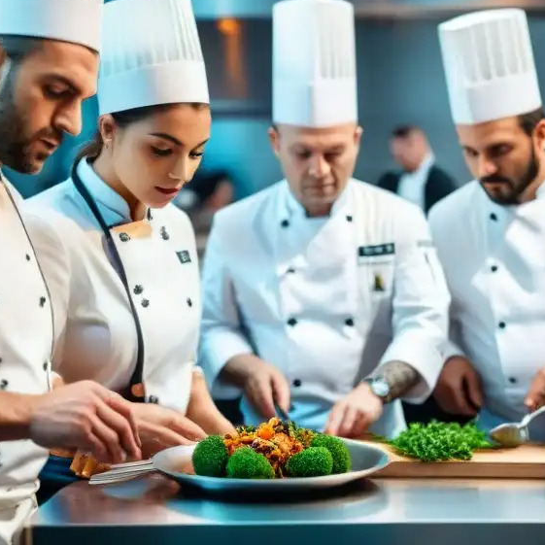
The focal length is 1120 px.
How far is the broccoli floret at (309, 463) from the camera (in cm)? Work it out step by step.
Opposite edges: (285, 464), (333, 462)
True span ≈ 7.7 cm
Apparent span = sqrt((333 - 285)^2 + (464 - 462)^2) = 48 px
Depth = focal length * true span / apparent span = 1120 * 7.7 / 48 = 179.7 cm
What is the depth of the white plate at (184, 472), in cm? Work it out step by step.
Opposite edges: (156, 471), (390, 462)
True span ≈ 38.5 cm
Apparent span = sqrt((390 - 156)^2 + (471 - 462)^2) = 234 px
Depth = focal length * true span / apparent span = 1120 * 38.5 / 234 = 184.3 cm
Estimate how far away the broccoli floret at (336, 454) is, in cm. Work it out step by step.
Opposite edges: (316, 434), (346, 472)
True span ≈ 8.1 cm
Apparent span = sqrt((346 - 316)^2 + (472 - 434)^2) = 48 px
Depth = focal length * true span / apparent span = 1120 * 8.1 / 48 = 189.0 cm
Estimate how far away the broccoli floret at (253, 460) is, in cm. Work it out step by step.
Opposite edges: (225, 470), (275, 472)
True span ≈ 8.0 cm
Apparent span = sqrt((275 - 225)^2 + (472 - 470)^2) = 50 px
Depth = focal length * true span / apparent span = 1120 * 8.0 / 50 = 179.2 cm
